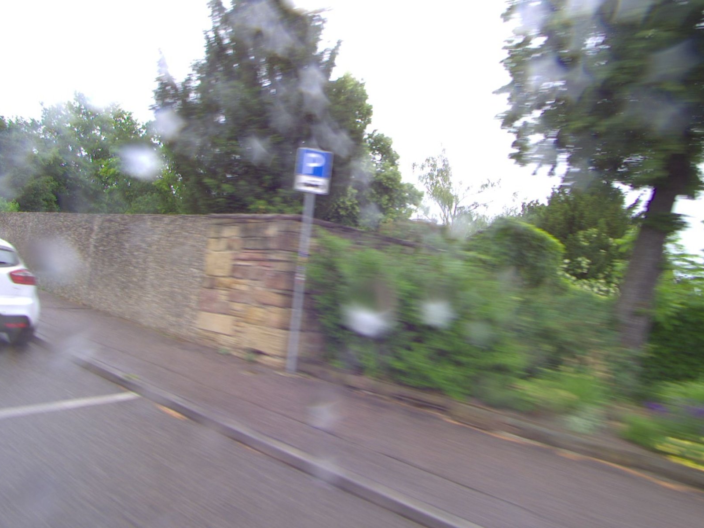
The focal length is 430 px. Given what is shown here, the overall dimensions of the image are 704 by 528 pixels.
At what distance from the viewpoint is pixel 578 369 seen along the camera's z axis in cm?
602

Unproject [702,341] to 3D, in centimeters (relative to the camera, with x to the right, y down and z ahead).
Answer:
(791, 170, 1020)

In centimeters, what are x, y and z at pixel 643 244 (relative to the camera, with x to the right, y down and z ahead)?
(492, -31, 761)

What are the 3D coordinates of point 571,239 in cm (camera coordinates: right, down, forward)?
(901, -98, 1843)

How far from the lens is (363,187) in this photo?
22.6 metres

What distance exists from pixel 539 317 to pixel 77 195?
122 feet

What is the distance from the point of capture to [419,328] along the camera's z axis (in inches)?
224

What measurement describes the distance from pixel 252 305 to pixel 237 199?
3.39 m

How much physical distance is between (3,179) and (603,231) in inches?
1047

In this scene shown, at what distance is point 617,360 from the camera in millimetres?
6337

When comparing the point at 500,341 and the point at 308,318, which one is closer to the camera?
the point at 500,341

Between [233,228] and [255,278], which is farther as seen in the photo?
[233,228]

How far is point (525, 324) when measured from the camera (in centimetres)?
664

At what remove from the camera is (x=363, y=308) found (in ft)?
18.6

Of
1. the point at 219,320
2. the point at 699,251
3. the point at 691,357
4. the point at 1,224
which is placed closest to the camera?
the point at 219,320

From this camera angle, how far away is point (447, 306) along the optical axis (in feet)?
18.2

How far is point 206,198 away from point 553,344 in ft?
25.3

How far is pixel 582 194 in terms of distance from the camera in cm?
743

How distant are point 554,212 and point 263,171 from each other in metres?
16.4

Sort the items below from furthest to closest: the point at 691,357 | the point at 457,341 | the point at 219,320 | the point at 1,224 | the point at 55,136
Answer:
the point at 55,136
the point at 1,224
the point at 691,357
the point at 219,320
the point at 457,341

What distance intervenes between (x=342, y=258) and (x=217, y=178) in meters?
4.42

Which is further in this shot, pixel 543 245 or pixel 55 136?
pixel 55 136

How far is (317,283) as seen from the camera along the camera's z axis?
5971 mm
